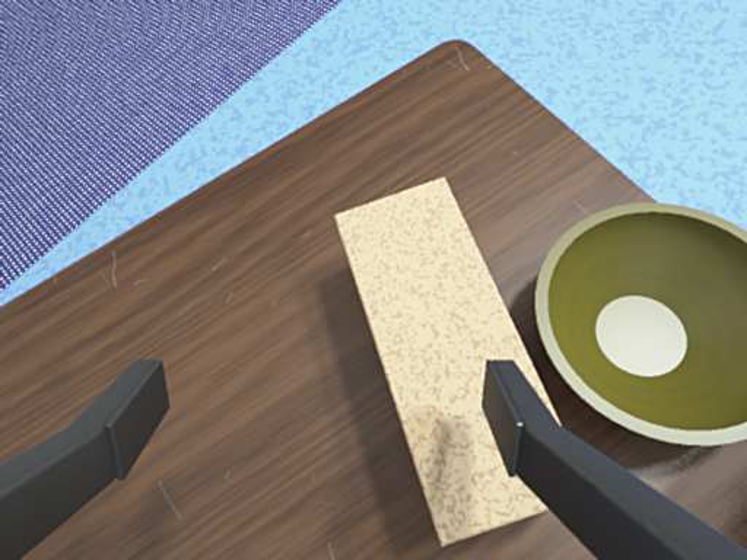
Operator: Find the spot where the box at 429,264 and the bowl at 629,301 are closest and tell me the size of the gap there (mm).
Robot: 11 mm
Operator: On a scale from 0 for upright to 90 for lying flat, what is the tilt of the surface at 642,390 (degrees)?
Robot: 49 degrees
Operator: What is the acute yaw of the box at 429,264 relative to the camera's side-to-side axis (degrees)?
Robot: 73 degrees
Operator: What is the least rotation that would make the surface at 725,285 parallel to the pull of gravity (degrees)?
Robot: 42 degrees
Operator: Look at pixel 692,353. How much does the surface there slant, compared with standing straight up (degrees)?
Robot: 53 degrees
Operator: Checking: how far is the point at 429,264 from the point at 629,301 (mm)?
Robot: 97 mm
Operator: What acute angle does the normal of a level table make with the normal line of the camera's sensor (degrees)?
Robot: 26 degrees
